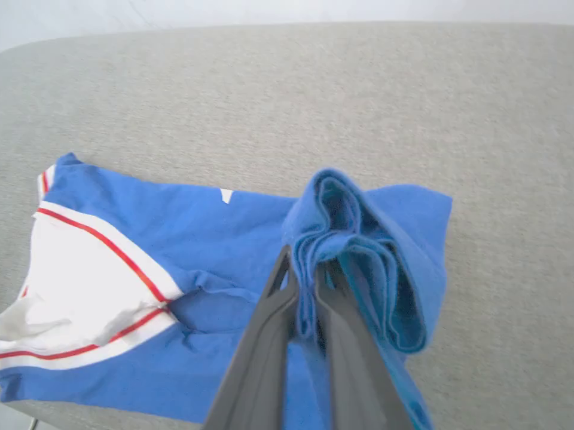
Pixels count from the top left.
What is the depth value of pixel (178,95)? Use a full sentence. The depth of pixel (178,95) is 34.2 cm.
Tell me the distance from the viewpoint to pixel (480,110). Use a full sentence. Pixel (480,110) sits 25.5 cm from the camera.
distance camera pixel (64,227)
Use a full sentence. Seen from the camera, pixel (64,227) lies at a depth of 25.5 cm.
